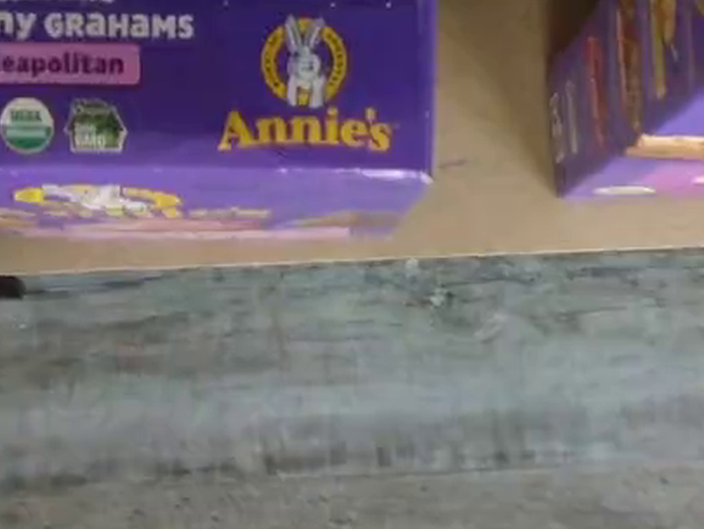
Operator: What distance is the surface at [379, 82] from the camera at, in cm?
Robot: Approximately 18.9 cm.
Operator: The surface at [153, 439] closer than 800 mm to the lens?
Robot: Yep
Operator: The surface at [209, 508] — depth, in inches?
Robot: I'd estimate 17.8 in.
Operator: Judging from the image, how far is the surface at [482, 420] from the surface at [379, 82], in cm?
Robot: Just about 28.6 cm.
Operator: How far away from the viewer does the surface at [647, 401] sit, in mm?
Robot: The surface at [647, 401] sits about 451 mm away.
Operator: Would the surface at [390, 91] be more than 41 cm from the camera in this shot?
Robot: Nope
